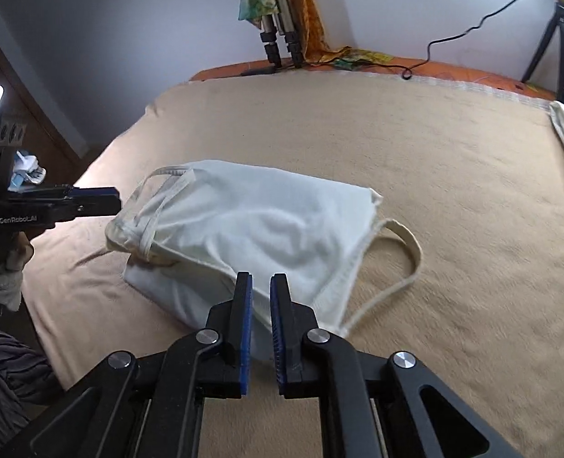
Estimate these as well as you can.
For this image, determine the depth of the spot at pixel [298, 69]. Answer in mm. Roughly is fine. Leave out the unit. 446
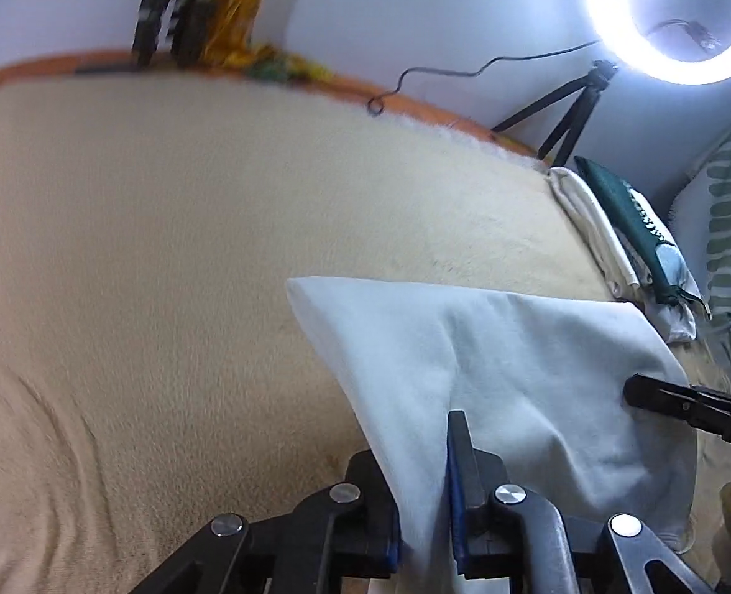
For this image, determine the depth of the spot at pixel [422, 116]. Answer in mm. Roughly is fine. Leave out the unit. 416
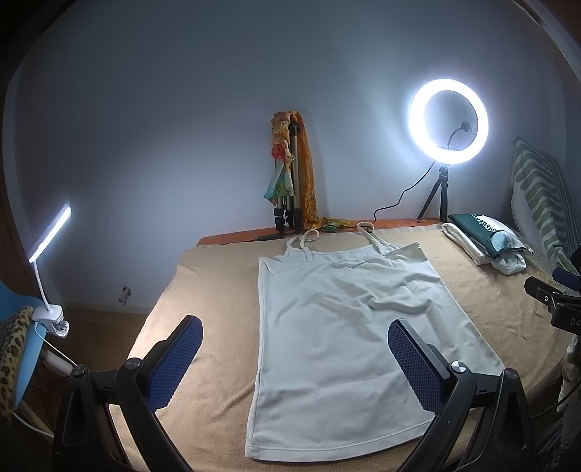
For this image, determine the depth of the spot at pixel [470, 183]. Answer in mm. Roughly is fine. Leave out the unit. 629
